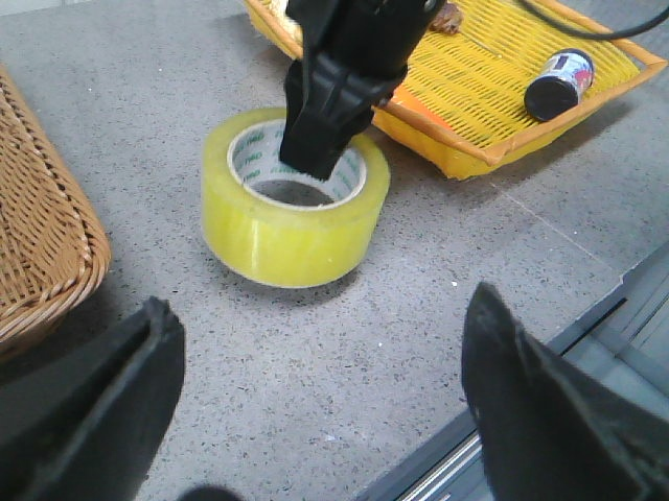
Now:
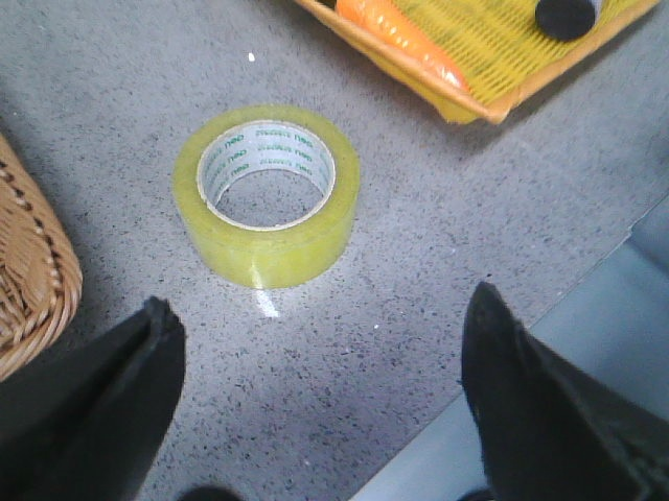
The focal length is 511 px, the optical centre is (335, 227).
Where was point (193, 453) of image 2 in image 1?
[190, 448]
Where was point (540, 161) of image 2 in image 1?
[534, 216]
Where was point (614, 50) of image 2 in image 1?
[596, 136]
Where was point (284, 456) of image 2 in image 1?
[283, 458]
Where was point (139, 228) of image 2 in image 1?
[159, 247]
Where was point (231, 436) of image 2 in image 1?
[230, 435]
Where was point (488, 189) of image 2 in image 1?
[487, 236]
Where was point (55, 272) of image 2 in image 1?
[87, 248]
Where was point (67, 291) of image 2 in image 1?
[96, 265]
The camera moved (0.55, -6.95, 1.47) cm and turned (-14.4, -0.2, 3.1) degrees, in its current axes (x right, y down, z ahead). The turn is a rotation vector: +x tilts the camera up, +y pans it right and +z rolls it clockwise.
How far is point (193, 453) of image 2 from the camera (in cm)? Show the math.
In image 1: (190, 448)
Lens distortion: small
Without the rotation = (190, 448) rotated by (14.4, 0.2, -3.1) degrees = (210, 314)
Parallax in y = 314 - 453 = -139 px
Pixels from centre = 314 - 227 = 87 px
Depth = (focal length * move down - pixels from centre * move ahead) / parallax = (511 * (-6.95) - 87 * 1.47) / (-139) = (-3551.45 - 127.89) / (-139) = -3679.34 / (-139) = 26.5 cm
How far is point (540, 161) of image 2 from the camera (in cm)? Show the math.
In image 1: (534, 216)
Lens distortion: small
Without the rotation = (534, 216) rotated by (14.4, 0.2, -3.1) degrees = (540, 72)
Parallax in y = 72 - 161 = -89 px
Pixels from centre = 72 - 227 = -155 px
Depth = (focal length * move down - pixels from centre * move ahead) / parallax = (511 * (-6.95) - (-155) * 1.47) / (-89) = (-3551.45 - (-227.85)) / (-89) = -3323.6 / (-89) = 37.3 cm
